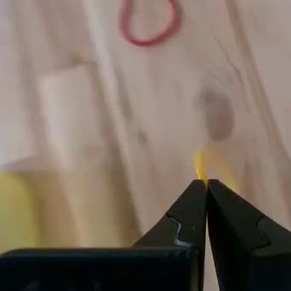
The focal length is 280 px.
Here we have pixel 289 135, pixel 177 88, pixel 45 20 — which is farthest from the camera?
pixel 45 20

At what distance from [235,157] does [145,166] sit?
2.16 inches

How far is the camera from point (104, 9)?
0.185 metres

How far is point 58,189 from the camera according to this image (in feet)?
0.615

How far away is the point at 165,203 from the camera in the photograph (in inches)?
6.56

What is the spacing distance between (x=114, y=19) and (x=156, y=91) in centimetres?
5.6

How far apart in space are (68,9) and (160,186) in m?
0.134

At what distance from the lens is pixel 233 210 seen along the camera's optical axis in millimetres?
74

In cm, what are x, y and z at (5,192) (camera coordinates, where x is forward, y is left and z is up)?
(18.0, 8.4, -2.9)

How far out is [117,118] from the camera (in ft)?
0.585

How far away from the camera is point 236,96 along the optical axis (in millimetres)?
158

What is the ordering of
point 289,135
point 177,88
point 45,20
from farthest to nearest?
point 45,20
point 177,88
point 289,135

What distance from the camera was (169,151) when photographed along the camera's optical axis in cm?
16.8

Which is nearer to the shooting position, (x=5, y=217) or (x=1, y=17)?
(x=5, y=217)

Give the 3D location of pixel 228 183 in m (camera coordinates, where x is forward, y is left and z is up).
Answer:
(0.157, -0.049, -0.022)

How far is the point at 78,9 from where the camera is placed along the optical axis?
0.190 meters

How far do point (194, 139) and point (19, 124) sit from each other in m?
0.119

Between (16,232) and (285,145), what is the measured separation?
0.555ft

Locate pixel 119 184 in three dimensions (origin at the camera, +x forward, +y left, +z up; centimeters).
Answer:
(17.6, 1.6, -2.4)

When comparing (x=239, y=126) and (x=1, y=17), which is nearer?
(x=239, y=126)

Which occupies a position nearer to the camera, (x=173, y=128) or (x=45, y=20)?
(x=173, y=128)

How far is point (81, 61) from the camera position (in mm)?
188

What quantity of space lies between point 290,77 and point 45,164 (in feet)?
0.535
